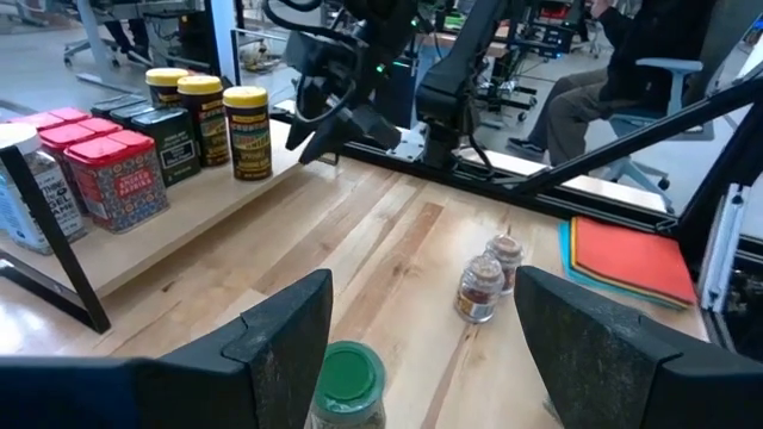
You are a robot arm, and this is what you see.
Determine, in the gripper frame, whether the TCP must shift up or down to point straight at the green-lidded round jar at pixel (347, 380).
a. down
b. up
a. down

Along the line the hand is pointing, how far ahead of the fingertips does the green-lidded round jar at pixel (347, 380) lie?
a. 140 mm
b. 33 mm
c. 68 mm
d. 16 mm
c. 68 mm

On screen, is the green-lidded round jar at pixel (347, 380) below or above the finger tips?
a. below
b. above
a. below

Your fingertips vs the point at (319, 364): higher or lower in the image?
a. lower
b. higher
b. higher

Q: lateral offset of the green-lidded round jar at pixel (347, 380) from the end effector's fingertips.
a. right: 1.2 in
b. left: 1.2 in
b. left: 1.2 in

